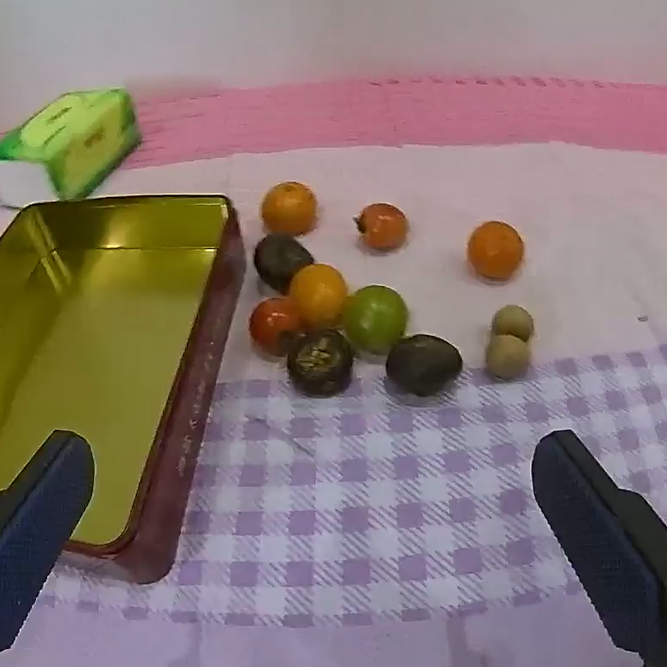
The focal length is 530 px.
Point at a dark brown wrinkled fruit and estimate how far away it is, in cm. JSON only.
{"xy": [318, 359], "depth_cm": 27.6}
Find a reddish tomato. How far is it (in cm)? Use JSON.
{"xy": [276, 320], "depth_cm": 29.2}
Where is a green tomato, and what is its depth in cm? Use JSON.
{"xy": [376, 312], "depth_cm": 27.8}
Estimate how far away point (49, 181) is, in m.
0.410
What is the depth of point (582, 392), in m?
0.260
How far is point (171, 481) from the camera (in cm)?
22.7
